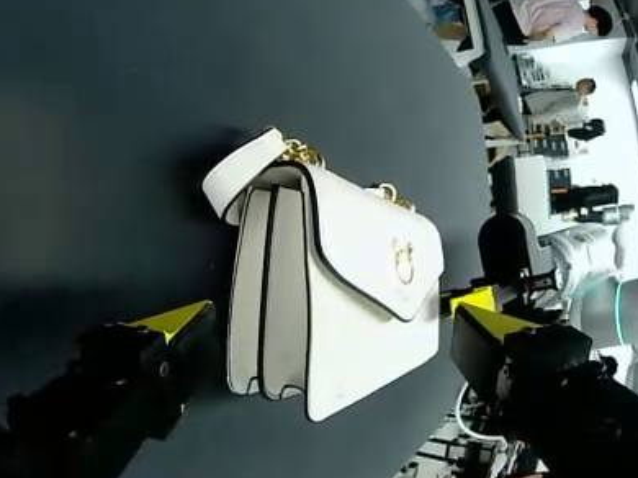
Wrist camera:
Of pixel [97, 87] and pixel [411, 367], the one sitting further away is pixel [411, 367].
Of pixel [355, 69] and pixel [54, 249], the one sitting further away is pixel [355, 69].
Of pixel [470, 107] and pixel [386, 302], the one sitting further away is pixel [470, 107].
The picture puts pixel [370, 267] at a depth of 19.9 cm.
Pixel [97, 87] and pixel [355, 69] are 24.7 cm apart.
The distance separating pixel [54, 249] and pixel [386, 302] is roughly 18.3 cm.
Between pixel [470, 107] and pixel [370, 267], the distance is 67.5 cm.
